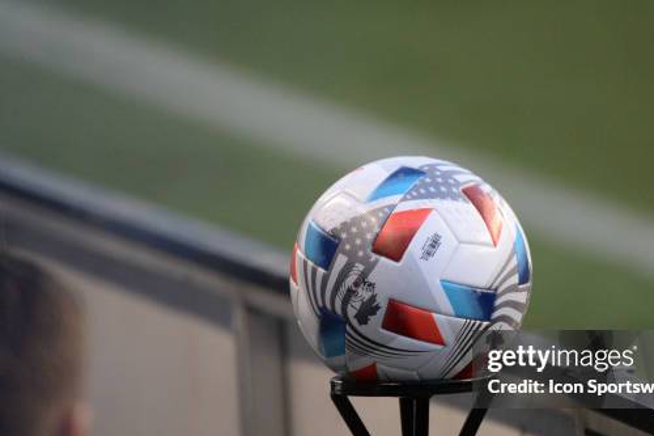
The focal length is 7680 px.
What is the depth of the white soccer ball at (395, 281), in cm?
641.7
